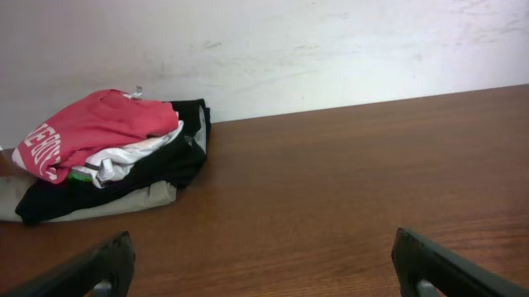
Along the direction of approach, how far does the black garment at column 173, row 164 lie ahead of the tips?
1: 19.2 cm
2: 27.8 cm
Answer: 2
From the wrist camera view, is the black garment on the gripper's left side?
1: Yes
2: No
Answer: 1
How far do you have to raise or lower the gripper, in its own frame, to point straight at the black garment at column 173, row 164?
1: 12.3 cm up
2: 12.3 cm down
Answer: 2
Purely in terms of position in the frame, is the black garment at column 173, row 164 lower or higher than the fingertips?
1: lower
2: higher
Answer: 2
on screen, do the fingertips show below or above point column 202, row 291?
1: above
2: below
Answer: 1
